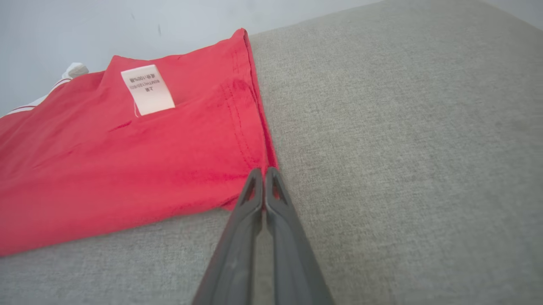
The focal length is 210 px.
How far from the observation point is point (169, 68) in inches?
9.15

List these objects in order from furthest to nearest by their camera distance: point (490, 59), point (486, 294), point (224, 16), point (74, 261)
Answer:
point (224, 16)
point (490, 59)
point (74, 261)
point (486, 294)

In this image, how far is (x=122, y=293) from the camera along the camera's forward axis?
106mm

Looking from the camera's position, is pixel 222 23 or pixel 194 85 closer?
pixel 194 85

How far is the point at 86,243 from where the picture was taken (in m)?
0.13

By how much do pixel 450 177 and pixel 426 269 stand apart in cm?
4.9

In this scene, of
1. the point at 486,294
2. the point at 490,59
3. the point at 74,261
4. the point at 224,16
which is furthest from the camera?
the point at 224,16

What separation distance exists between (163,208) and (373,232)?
0.377ft

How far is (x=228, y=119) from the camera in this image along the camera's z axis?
151 millimetres

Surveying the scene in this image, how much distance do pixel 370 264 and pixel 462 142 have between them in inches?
3.41

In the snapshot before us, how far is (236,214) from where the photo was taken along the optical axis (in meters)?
0.08

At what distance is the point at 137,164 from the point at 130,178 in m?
0.01

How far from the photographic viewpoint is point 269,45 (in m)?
0.23

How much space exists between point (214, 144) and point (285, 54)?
0.13 metres

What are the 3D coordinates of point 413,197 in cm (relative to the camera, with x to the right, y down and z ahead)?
(6.9, 1.5, 10.0)

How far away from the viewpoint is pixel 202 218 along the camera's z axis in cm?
12.1

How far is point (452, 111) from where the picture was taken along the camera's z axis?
0.404 feet

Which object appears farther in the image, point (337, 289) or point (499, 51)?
point (499, 51)

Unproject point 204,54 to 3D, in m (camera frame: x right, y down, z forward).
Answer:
(-0.076, -0.130, 0.236)

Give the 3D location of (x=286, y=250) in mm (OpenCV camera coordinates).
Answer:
(5, 26, 64)

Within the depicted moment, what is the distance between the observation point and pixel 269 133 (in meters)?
0.14

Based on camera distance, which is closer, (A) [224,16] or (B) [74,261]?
(B) [74,261]

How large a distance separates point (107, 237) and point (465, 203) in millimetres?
200
